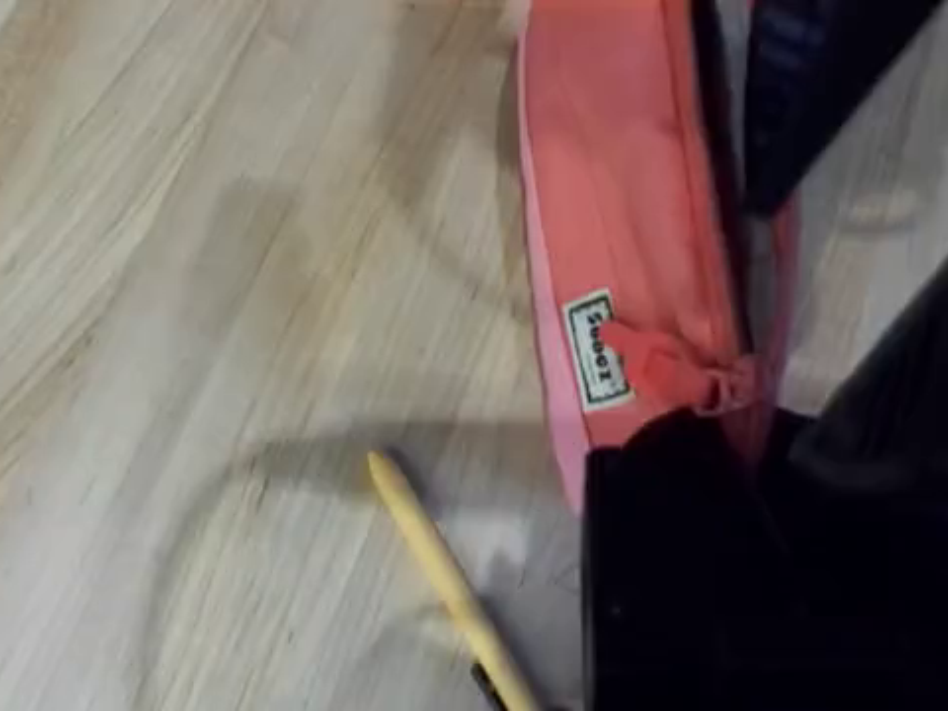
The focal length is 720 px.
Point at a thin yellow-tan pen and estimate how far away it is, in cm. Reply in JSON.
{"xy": [417, 526], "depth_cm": 25.3}
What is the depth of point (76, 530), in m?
0.252
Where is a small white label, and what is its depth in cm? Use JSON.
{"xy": [587, 313], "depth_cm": 21.5}
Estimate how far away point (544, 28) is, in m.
0.222
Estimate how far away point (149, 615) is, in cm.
24.8
